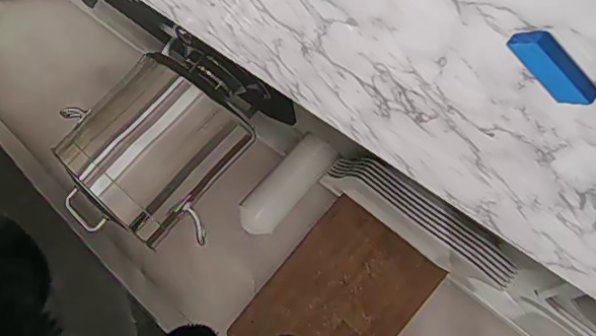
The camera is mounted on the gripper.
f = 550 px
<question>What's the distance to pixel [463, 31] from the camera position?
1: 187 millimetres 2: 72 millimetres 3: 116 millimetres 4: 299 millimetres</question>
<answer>4</answer>
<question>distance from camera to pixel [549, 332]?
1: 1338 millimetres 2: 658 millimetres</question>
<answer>2</answer>
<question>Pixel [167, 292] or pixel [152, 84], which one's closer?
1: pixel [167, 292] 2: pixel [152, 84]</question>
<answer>1</answer>
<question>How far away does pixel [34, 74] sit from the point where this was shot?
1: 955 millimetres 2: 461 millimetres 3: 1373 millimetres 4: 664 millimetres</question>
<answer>1</answer>
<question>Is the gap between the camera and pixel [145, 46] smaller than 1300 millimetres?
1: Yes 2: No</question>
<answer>1</answer>
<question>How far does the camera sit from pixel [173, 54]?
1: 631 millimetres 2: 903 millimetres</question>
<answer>2</answer>
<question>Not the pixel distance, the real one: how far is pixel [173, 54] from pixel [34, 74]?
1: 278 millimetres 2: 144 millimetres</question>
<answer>1</answer>
